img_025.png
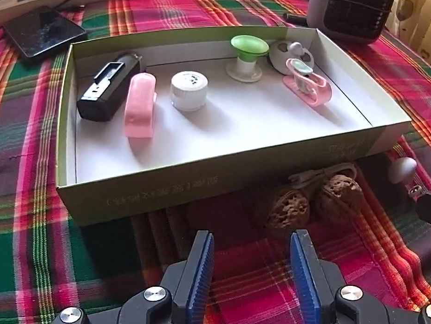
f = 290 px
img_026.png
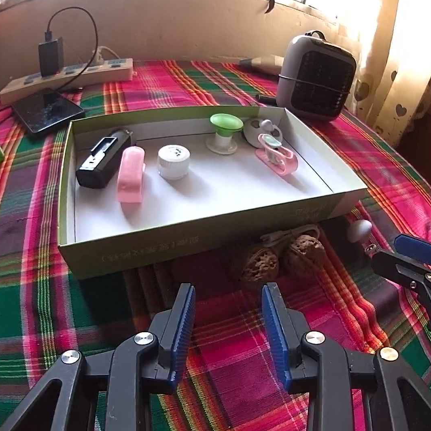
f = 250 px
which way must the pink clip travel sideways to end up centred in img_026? Right
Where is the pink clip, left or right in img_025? Left
